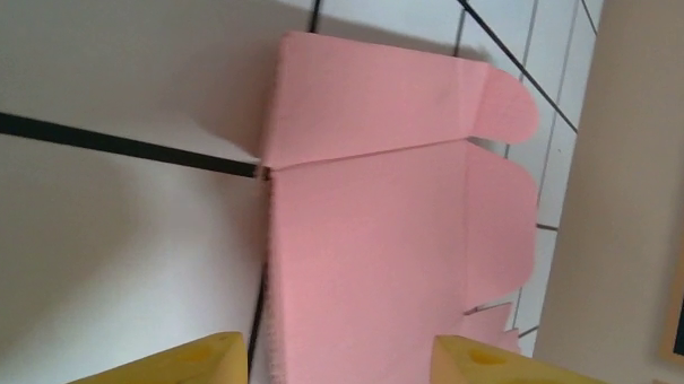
<question>Advance the TCP 2 inches along its approach direction: would it remain short of the pink sheet at pixel [366, 258]?</question>
<answer>Yes.</answer>
<question>Compared with the jaws, is the pink sheet at pixel [366, 258] on the left or the right?</question>
<answer>Pretty sure it's right.</answer>
